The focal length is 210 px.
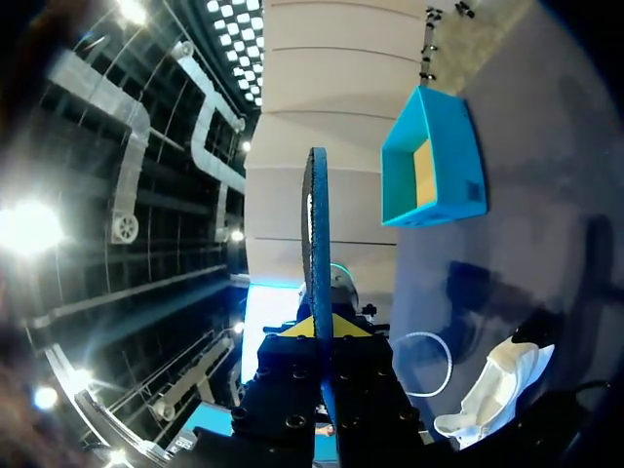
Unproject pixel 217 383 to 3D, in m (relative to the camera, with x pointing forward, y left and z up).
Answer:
(4.900, 3.619, -4.816)

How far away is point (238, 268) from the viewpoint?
20.784ft

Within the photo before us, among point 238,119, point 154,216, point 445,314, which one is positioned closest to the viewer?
point 445,314

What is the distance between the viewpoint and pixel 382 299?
6.704 ft

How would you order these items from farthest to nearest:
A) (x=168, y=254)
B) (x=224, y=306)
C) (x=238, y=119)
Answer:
(x=224, y=306), (x=238, y=119), (x=168, y=254)

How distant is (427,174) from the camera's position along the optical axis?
0.603 m

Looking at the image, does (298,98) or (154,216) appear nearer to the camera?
(298,98)

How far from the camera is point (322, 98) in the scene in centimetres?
183.3

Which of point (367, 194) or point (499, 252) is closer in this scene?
point (499, 252)

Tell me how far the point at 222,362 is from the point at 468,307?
7.244 m

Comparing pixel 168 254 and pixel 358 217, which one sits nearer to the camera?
pixel 358 217

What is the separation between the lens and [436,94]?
341 millimetres

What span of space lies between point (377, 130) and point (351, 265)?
4.718ft

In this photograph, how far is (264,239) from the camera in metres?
1.942

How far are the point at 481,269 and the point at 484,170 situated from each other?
21.8cm

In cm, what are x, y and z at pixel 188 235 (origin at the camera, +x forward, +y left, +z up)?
(463.7, 369.6, 11.5)

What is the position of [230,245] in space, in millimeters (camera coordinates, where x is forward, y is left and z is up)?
(6316, 3176, -182)

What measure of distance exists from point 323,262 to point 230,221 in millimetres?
6903

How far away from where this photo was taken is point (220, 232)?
588.5 centimetres

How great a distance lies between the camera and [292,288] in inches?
75.73

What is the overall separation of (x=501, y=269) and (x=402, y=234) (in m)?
0.573

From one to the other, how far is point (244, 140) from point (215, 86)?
211.4 centimetres

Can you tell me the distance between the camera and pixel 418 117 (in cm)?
45.9
